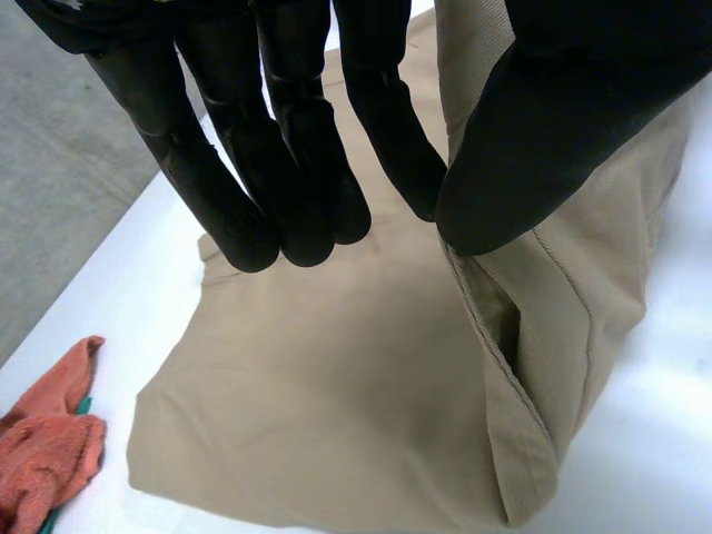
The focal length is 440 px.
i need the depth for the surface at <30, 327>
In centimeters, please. 65.8 centimeters
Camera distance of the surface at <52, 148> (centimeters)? 63.9 centimeters
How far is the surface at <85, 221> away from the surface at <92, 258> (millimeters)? 70 millimeters
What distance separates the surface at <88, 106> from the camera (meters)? 0.659 meters
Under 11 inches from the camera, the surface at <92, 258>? no
